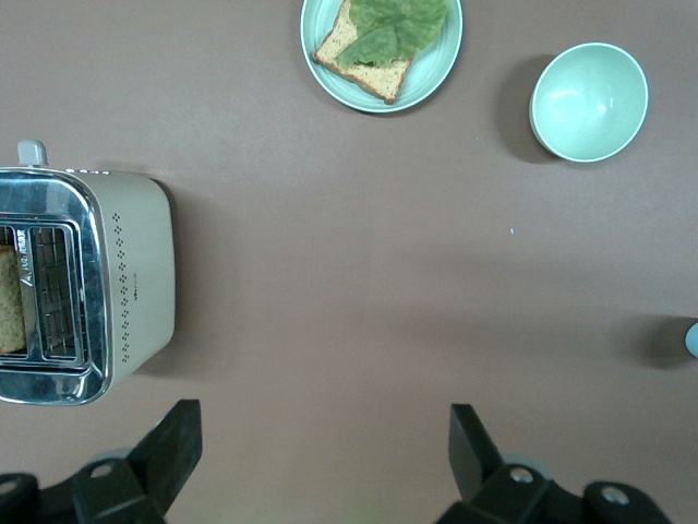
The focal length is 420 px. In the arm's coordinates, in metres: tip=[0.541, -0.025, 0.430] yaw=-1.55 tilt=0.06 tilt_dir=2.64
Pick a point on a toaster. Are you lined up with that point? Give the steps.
Toaster: pixel (85, 234)
Spot straight below the gripper: (354, 267)
Gap right in the image ≈ -0.260 m
Gap up in the image ≈ 0.062 m
Image right, in the arm's axes = (cos(yaw), sin(yaw)) = (cos(-1.55), sin(-1.55)) = (0.021, -1.000)
Image up, in the arm's axes = (-sin(yaw), cos(yaw)) = (1.000, 0.021)
Move = gap right · image right + gap up · image up = -0.260 · (0.021, -1.000) + 0.062 · (1.000, 0.021) = (0.057, 0.261) m
Goal = tip + move = (0.541, -0.025) + (0.057, 0.261) = (0.598, 0.236) m
Distance to move = √(0.057² + 0.261²) = 0.267 m
Lined up (within 0.02 m)? 0.267 ≥ 0.02, so no
